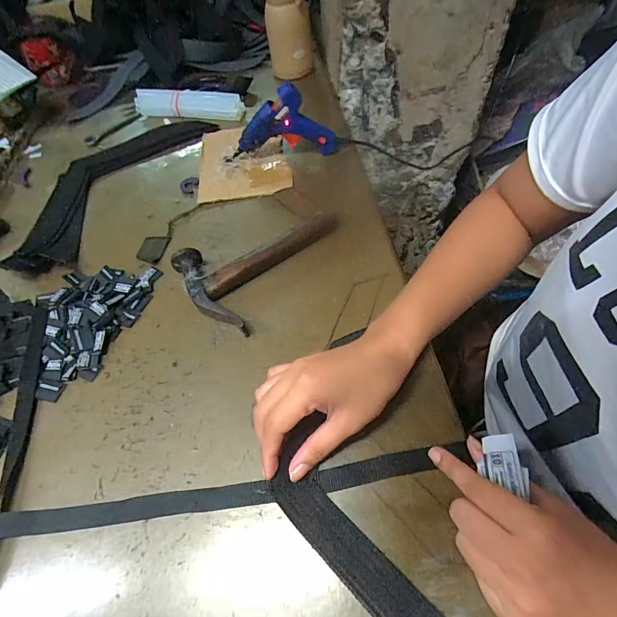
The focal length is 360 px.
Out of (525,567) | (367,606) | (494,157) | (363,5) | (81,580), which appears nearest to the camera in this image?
(525,567)

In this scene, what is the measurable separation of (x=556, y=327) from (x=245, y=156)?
434mm

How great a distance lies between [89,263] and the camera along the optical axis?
42.3cm

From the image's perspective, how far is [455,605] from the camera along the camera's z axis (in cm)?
22.6

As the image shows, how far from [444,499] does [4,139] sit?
2.630ft

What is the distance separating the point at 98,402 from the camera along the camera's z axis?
0.329 m

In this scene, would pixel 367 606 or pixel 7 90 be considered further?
pixel 7 90

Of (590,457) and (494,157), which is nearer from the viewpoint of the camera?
(590,457)

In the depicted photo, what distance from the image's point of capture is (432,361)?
308 millimetres

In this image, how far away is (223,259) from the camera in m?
0.417

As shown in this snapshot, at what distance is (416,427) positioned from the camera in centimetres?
28.8

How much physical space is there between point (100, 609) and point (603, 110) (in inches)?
18.48

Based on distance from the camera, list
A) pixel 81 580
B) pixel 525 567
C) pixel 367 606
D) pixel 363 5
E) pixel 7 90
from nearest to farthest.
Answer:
pixel 525 567 < pixel 367 606 < pixel 81 580 < pixel 363 5 < pixel 7 90

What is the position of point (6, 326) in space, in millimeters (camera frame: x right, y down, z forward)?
(-326, 20, 384)

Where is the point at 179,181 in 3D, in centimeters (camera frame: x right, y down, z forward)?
(-18.3, -18.0, 50.2)

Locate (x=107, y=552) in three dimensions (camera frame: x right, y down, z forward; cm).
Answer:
(-14.7, 17.8, 26.0)

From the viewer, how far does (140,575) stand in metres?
0.250

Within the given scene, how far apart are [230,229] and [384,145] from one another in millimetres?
305

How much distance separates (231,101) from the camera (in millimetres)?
575

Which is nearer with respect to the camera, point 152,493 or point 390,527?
point 390,527

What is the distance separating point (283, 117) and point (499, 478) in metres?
0.450

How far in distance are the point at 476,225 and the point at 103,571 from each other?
0.412 m

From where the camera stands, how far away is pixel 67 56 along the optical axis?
69.2cm
